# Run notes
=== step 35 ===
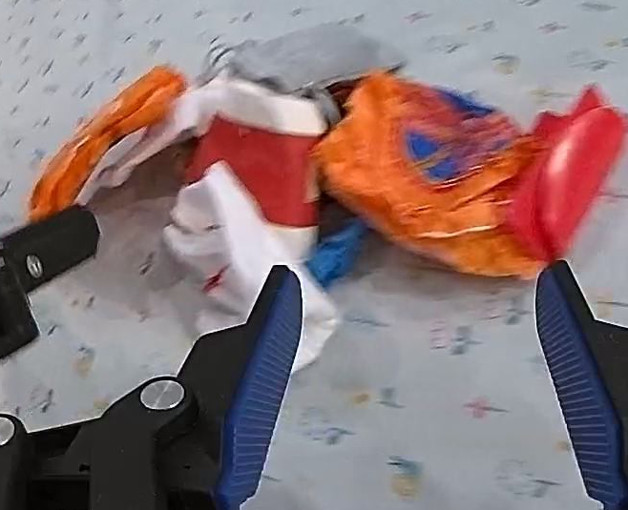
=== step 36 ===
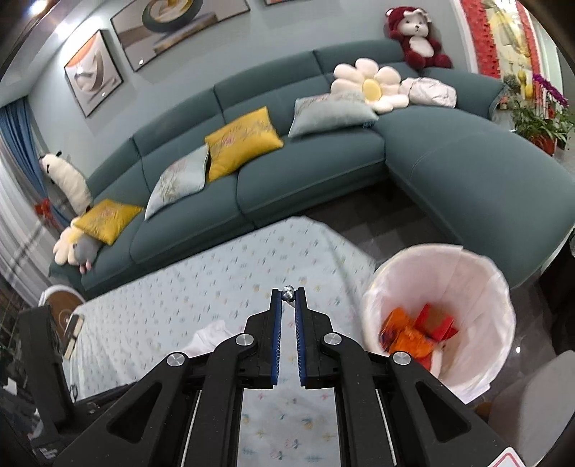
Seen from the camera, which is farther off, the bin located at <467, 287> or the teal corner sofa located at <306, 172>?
the teal corner sofa

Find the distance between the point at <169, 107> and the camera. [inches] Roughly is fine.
48 inches

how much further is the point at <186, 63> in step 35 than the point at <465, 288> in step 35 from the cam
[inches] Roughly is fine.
6 inches

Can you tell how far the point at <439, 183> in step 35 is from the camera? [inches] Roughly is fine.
11 inches

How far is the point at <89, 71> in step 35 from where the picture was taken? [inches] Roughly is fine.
19 inches

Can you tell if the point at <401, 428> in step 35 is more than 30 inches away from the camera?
no

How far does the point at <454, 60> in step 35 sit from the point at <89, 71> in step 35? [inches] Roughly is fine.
12 inches

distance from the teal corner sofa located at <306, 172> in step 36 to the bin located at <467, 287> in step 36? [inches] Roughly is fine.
29 inches

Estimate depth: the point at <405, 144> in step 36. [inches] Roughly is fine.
29 inches

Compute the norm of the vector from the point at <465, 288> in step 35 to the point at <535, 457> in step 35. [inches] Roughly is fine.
4 inches

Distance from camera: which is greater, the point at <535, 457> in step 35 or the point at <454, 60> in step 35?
the point at <454, 60> in step 35

